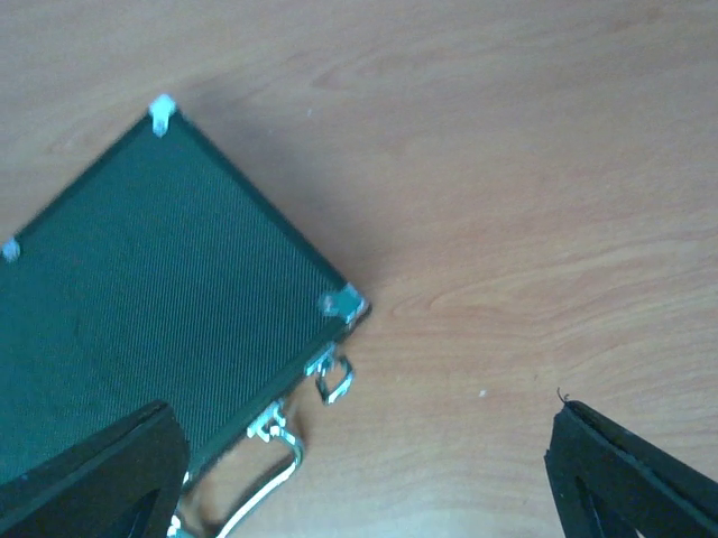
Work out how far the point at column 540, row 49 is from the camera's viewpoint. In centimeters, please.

Roughly 33.9 cm

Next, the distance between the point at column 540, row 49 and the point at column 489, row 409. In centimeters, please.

Roughly 27.4 cm

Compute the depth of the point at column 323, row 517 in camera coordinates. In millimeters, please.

Roughly 296 mm

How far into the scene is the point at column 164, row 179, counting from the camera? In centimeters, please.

Roughly 29.1 cm

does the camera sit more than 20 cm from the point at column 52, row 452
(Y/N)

Y

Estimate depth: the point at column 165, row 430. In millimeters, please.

Roughly 85 mm

